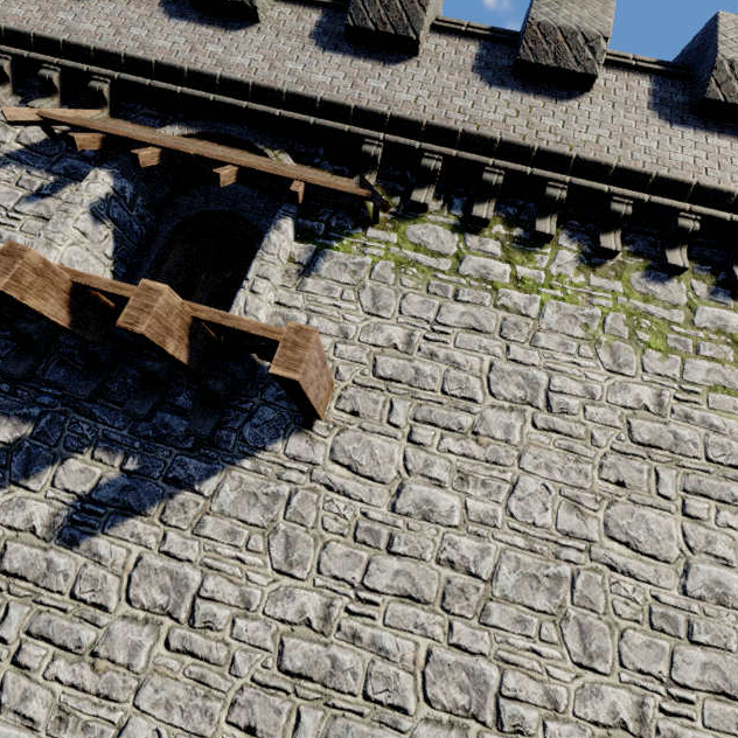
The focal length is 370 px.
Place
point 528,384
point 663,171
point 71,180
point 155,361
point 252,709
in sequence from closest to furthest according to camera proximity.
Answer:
point 252,709 < point 155,361 < point 528,384 < point 663,171 < point 71,180

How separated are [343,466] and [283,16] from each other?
819 cm

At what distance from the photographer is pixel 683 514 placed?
15.1 ft

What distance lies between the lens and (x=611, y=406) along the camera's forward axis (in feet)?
16.6

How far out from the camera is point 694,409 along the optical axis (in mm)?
5055

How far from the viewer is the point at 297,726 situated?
3.92 m

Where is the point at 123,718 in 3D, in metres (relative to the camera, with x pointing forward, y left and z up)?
(3.95, 2.60, -3.71)

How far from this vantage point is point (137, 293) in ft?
11.7

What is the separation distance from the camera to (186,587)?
434 centimetres

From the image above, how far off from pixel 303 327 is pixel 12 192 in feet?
21.4

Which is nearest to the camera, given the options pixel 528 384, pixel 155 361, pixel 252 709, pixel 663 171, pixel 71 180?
pixel 252 709

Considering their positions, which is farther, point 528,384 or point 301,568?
point 528,384

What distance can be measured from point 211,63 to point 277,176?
9.36ft

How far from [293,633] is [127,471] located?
285cm

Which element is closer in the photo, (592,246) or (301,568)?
(301,568)

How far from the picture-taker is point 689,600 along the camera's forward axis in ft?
14.1

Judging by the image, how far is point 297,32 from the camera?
6848mm

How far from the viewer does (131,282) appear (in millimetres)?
6721

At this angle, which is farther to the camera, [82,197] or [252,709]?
[82,197]

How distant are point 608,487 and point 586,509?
0.42 m

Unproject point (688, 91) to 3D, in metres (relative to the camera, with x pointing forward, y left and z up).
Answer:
(6.37, -5.44, 4.72)

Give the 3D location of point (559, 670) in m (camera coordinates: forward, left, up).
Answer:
(4.08, -2.10, -3.32)

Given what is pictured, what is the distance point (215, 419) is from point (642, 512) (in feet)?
18.1
